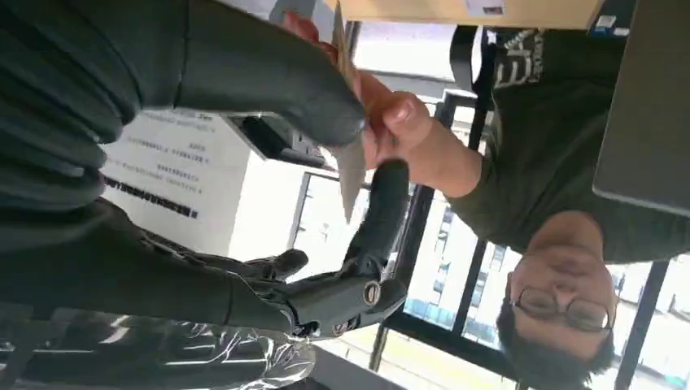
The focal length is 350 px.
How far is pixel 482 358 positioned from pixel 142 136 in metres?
3.789

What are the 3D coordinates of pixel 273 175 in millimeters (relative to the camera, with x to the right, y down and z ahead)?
(-691, -210, 3395)

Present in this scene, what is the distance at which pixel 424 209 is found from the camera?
328.3 cm

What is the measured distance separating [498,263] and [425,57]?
6.359 ft

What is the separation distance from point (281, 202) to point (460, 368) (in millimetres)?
2336

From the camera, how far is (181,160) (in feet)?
10.632

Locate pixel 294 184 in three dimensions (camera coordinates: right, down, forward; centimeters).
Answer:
(-54.2, -14.6, 377.4)

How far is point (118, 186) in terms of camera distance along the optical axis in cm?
345.0

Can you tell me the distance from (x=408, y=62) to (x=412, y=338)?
8.108 feet

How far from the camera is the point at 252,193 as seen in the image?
3.156 m

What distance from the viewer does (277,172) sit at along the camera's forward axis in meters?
3.437

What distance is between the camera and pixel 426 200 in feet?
10.763

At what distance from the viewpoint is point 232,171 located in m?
3.067

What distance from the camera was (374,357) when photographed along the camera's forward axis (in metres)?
3.451

